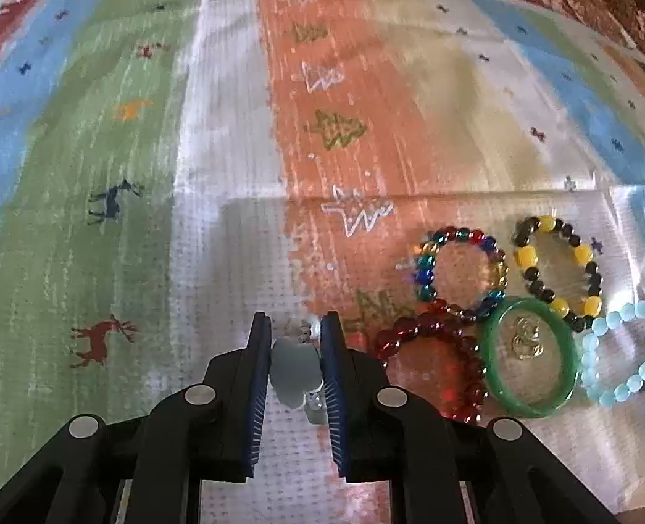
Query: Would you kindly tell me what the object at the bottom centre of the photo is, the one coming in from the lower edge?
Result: It is a black two-jawed gripper.
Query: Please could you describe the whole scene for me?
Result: Several beaded bracelets and a green bangle lie on the right side of a colourful striped cloth decorated with small deer, stars and trees. A black gripper reaches in from the bottom, with a small greyish-white item between its jaws.
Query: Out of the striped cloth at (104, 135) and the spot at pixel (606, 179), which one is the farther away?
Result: The spot at pixel (606, 179)
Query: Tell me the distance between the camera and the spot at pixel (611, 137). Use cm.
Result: Approx. 32.3 cm
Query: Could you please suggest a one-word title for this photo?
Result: Bracelets
